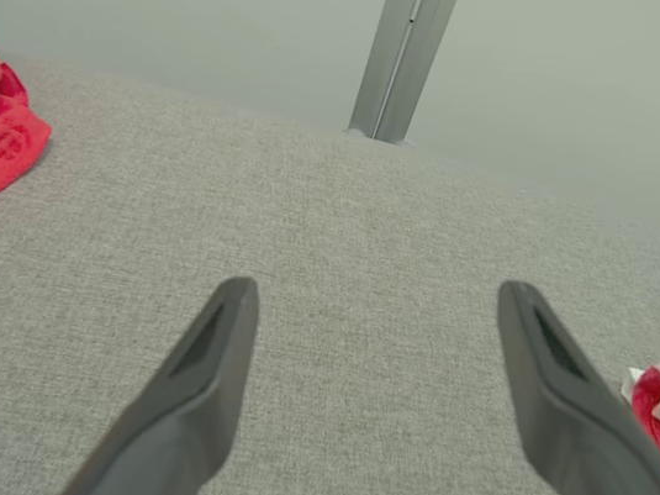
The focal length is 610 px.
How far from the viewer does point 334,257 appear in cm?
28.6

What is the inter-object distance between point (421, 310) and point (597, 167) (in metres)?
0.618

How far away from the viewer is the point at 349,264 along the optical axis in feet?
0.933

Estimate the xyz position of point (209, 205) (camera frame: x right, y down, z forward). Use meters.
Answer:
(-0.058, -0.020, 0.295)

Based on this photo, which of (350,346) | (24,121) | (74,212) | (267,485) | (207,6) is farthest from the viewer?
(207,6)

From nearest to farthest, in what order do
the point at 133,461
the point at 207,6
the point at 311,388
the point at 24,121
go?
the point at 133,461
the point at 311,388
the point at 24,121
the point at 207,6

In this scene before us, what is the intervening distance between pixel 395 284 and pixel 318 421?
90mm

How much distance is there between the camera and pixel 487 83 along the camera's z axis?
722 millimetres

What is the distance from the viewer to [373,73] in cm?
71.6

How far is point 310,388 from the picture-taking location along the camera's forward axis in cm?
22.0

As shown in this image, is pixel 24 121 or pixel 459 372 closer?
pixel 459 372

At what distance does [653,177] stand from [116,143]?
28.35 inches

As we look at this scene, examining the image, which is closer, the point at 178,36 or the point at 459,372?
the point at 459,372

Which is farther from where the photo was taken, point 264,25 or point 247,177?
point 264,25

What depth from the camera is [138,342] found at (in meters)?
0.218

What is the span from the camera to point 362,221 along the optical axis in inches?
12.56

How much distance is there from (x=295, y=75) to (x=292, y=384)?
0.561 metres

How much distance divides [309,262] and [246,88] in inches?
19.63

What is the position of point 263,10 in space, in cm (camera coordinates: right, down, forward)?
(-7.3, -26.3, 67.7)

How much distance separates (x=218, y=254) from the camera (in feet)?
0.875

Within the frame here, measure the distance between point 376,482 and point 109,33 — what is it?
2.120ft

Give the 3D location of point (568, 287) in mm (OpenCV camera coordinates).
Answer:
(128, 21, 317)

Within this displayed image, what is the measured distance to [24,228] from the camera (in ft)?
0.825
